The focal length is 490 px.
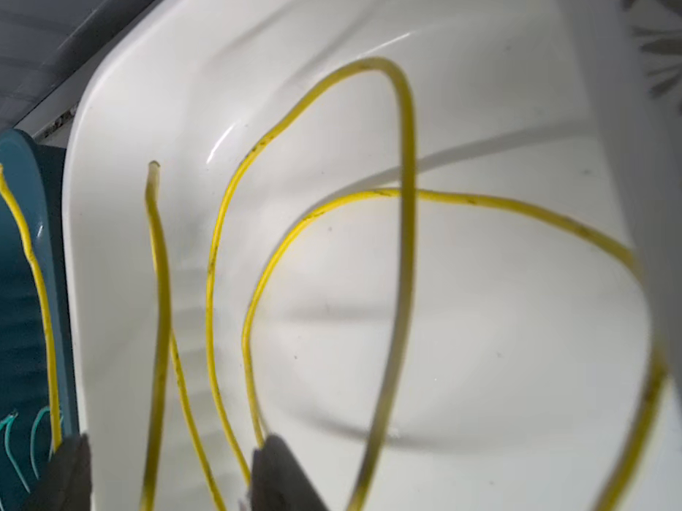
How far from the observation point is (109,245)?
0.561ft

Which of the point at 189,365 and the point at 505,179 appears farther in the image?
the point at 189,365

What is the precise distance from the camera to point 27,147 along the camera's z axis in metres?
0.179

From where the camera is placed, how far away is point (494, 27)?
14.5 centimetres

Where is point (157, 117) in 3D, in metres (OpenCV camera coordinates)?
(-0.064, -0.046, 0.164)

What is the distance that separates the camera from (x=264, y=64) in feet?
0.496

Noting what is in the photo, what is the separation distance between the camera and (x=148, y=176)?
0.179 metres

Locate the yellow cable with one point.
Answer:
(408, 195)

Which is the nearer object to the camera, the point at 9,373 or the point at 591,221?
the point at 591,221

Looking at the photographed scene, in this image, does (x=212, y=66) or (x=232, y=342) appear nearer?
(x=212, y=66)

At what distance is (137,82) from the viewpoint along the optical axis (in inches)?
5.70

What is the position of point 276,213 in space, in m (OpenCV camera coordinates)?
(-0.024, -0.015, 0.187)

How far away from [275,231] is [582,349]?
93mm

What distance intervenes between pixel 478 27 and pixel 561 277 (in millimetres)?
64

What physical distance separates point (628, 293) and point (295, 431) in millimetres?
109

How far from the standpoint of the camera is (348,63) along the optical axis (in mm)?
161

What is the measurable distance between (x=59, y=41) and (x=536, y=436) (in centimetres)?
30.3

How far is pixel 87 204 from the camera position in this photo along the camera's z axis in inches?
6.45
